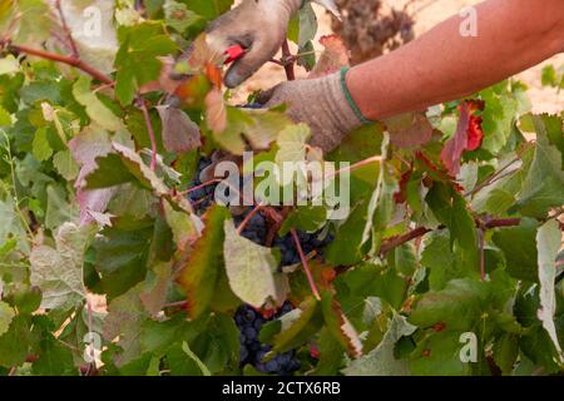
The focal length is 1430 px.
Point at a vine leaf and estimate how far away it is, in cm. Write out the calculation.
Pixel: (204, 263)
Opposite edges: (192, 317), (218, 206)
Size in the image = √((218 − 192)² + (317 − 206)²) = 114 px
Physical size ≈ 11.7 cm
Distance = focal length × physical size ÷ size in the image = 1430 × 11.7 ÷ 114 = 146.8 cm
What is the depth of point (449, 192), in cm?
165.1
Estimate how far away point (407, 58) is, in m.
1.695
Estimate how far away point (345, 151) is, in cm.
174.5
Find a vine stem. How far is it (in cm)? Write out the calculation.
Pixel: (425, 231)
Opposite edges: (382, 243), (520, 219)
Size in the image = √((520 − 382)² + (243 − 219)²) = 140 px
Physical size ≈ 16.8 cm
Distance = focal length × physical size ÷ size in the image = 1430 × 16.8 ÷ 140 = 171.6 cm
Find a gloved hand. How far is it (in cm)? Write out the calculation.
Pixel: (318, 107)
Opposite edges: (272, 88), (369, 122)
Size in the image = √((369 − 272)² + (122 − 88)²) = 103 px
Physical size ≈ 12.3 cm
Distance = focal length × physical size ÷ size in the image = 1430 × 12.3 ÷ 103 = 170.8 cm
